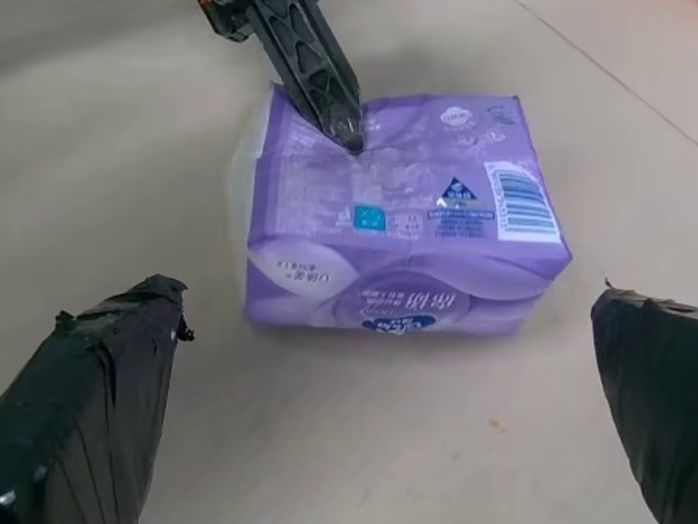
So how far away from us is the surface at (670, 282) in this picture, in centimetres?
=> 26.9 cm or so.
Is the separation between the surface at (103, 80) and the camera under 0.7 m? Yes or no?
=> Yes
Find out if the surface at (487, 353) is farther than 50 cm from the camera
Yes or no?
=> No
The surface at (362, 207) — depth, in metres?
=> 0.210 m or so.
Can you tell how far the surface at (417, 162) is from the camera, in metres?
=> Approximately 0.224 m.
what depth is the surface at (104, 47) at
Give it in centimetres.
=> It's 31.7 cm away.
